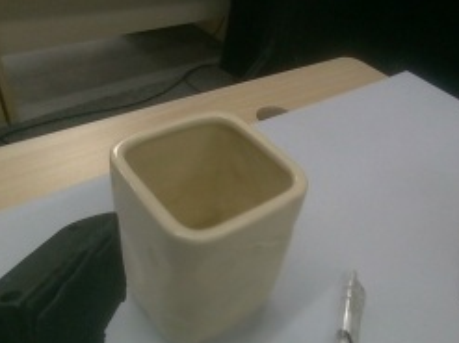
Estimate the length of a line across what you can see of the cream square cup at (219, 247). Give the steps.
Actual size ≈ 12.6 cm
Endpoints: (198, 117), (232, 326)
Apparent size = √((232 − 198)² + (326 − 117)²) = 212 px
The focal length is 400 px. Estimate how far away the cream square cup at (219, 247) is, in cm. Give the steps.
Depth = focal length × actual size / apparent size = 400 × 12.6 / 212 = 23.8 cm
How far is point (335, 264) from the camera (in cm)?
30.8
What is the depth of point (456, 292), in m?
0.309
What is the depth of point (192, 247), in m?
0.169
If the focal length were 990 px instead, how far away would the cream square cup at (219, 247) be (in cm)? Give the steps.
Depth = focal length × actual size / apparent size = 990 × 12.6 / 212 = 58.8 cm
